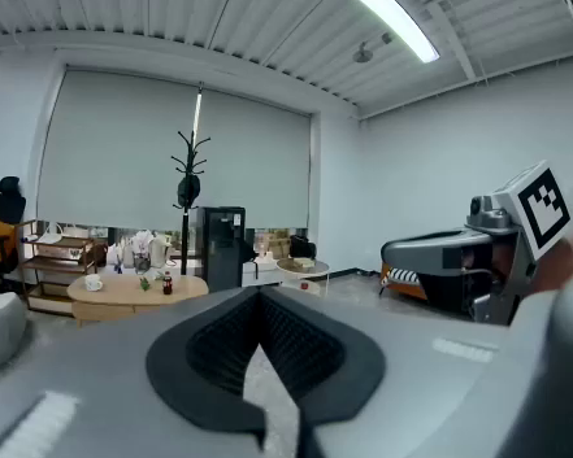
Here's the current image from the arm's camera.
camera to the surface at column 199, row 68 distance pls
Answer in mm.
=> 1654
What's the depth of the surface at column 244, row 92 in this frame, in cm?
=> 221
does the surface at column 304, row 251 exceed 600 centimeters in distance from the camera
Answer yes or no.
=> no
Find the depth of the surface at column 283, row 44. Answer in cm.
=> 165
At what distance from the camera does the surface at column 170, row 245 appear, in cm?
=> 192
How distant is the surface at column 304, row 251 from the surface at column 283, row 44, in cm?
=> 264
